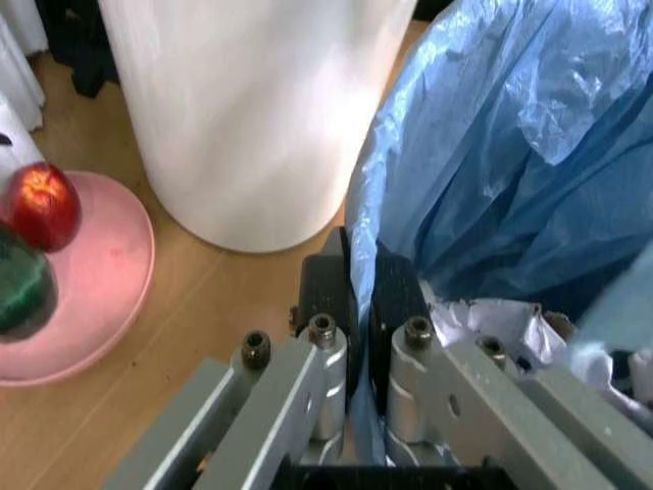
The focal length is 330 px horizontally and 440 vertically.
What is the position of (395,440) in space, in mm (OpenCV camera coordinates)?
(20, 43, 98)

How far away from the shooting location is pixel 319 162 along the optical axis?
0.40 metres

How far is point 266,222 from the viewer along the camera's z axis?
442mm

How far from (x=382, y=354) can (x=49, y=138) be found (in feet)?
1.95

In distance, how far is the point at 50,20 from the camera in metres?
0.54

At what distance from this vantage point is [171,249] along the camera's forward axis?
18.33 inches

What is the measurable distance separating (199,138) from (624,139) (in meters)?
0.35

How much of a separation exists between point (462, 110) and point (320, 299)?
0.409ft

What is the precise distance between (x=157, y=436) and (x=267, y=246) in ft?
1.35

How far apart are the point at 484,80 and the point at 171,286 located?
414 millimetres

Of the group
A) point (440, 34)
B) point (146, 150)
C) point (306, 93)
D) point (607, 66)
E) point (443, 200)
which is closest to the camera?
point (440, 34)

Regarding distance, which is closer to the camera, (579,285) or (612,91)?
(612,91)

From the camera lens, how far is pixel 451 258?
0.26 metres

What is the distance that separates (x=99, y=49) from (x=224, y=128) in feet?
1.23

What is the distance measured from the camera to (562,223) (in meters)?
0.21

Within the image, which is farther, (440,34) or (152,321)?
(152,321)

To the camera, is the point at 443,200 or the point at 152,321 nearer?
the point at 443,200

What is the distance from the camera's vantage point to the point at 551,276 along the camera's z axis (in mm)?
231

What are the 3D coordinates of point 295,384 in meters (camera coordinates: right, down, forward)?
(-0.007, 0.023, 0.073)

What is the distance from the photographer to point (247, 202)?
0.41 m

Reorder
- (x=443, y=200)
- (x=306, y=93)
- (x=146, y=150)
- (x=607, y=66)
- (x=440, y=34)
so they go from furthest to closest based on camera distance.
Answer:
1. (x=146, y=150)
2. (x=306, y=93)
3. (x=443, y=200)
4. (x=607, y=66)
5. (x=440, y=34)

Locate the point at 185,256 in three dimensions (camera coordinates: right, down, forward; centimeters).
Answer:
(-19.9, 1.0, 46.6)

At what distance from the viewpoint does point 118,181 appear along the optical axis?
0.48 metres
